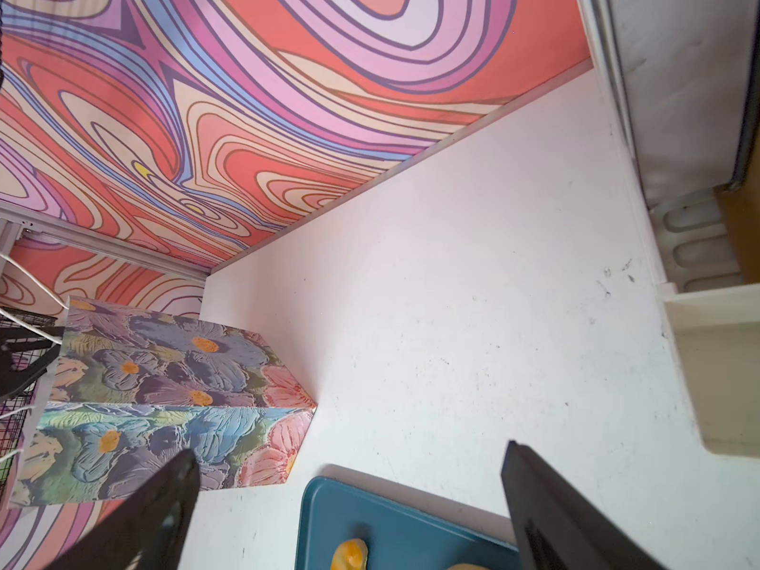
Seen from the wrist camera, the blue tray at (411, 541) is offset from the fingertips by 5.4 centimeters to the right.
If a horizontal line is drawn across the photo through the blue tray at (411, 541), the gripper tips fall above it.
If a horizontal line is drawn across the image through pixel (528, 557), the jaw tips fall above it.
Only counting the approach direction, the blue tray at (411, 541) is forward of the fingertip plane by 10.0 centimeters.
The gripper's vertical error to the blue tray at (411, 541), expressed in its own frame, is 23.5 centimeters down.
